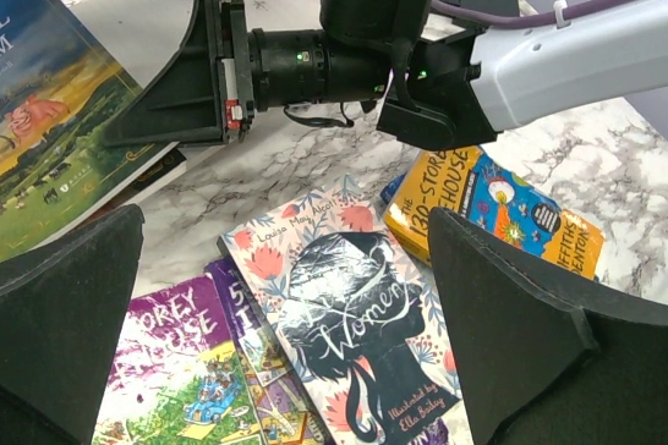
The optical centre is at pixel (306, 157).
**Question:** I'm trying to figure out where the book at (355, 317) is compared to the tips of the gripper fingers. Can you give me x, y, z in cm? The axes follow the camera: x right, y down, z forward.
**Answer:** (4.4, 10.4, 21.8)

